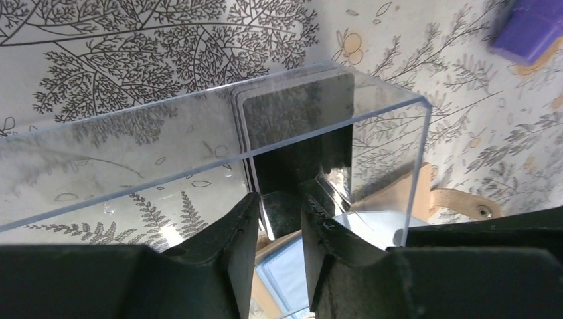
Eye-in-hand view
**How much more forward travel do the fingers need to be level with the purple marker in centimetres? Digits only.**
7.3

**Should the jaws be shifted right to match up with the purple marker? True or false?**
True.

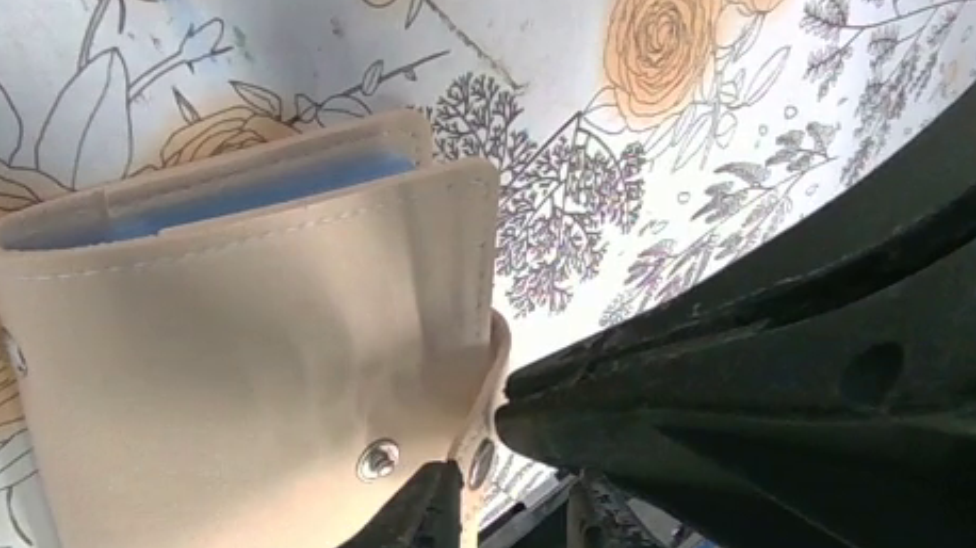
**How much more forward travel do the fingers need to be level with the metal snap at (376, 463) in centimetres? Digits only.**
1.1

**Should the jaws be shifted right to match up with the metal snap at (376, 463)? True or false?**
False.

